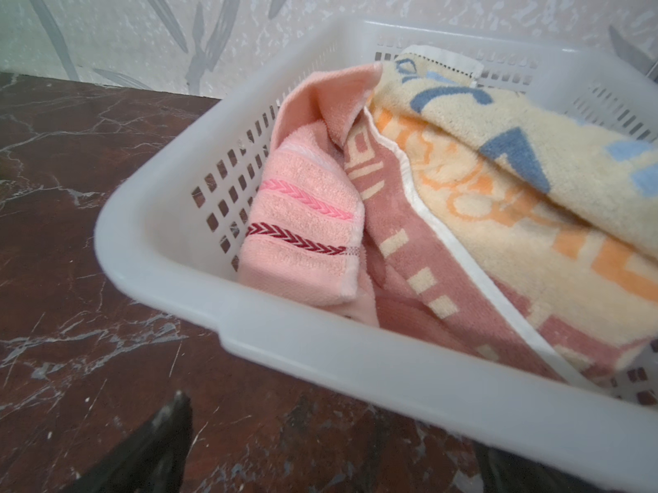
Q1. Estimate the camera's range to the point at (149, 455). Roughly is fine.
A1. ~71 mm.

Q2. how far past the point at (527, 178) is the point at (121, 137), depth-wise
Roughly is fine.
A2. ~192 mm.

Q3. the depth at the point at (65, 458)? Roughly is fine.
A3. ~135 mm.

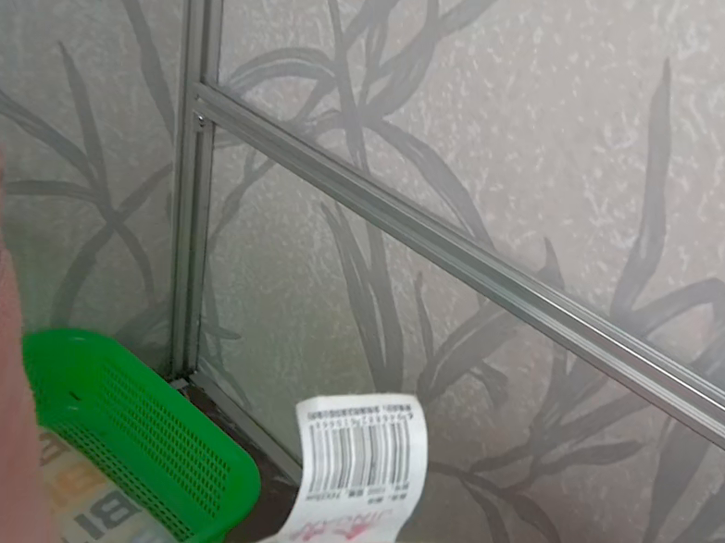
Q4. Estimate the camera's range to the point at (444, 264). Roughly is fine.
A4. ~620 mm.

Q5. how far past the point at (418, 25) is the point at (193, 166), depth-wise
Roughly is fine.
A5. ~289 mm.

Q6. the depth at the point at (141, 226)? Roughly is fine.
A6. ~906 mm.

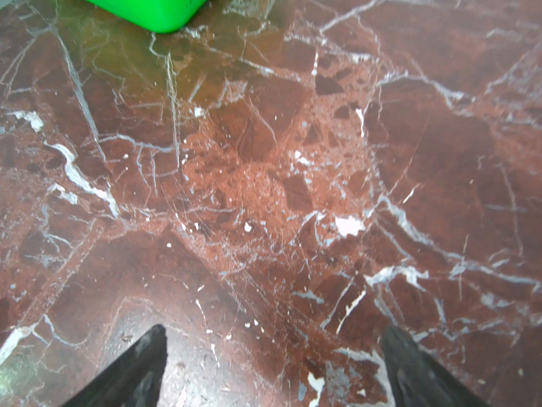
Q7. Estimate the camera's range to the point at (182, 79). Roughly is fine.
A7. ~245 mm.

Q8. the depth at the point at (62, 202)? Roughly is fine.
A8. ~209 mm.

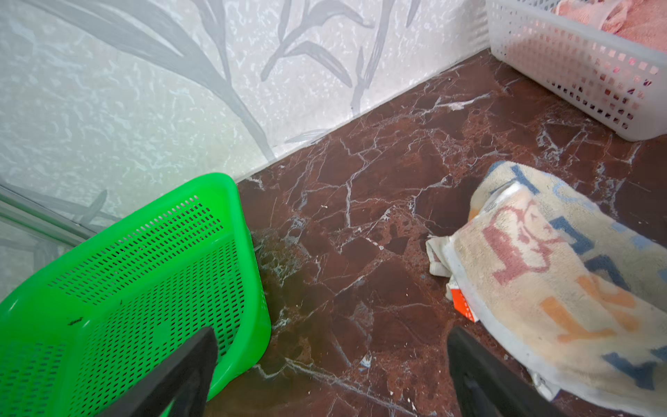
Q9. Estimate the camera's range to the point at (577, 123). Roughly is fine.
A9. ~315 mm.

Q10. the depth at the point at (356, 356)? Roughly is fine.
A10. ~246 mm.

